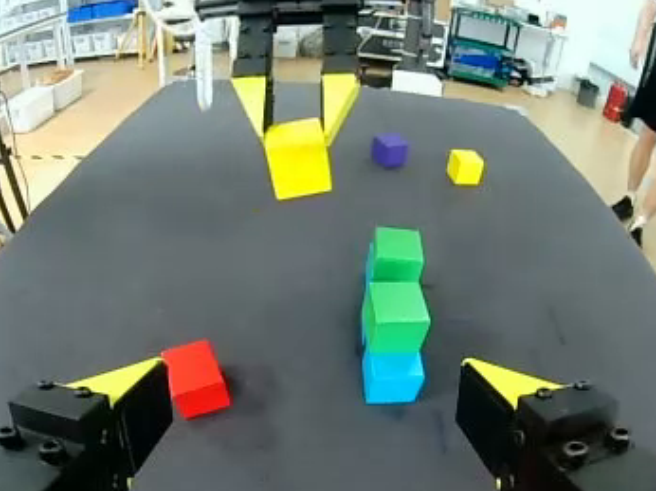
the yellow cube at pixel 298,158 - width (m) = 0.03
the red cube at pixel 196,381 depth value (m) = 0.19
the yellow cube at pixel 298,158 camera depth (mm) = 200
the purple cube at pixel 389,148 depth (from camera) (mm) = 438
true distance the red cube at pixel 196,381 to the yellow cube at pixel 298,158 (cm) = 13
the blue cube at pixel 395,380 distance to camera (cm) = 21
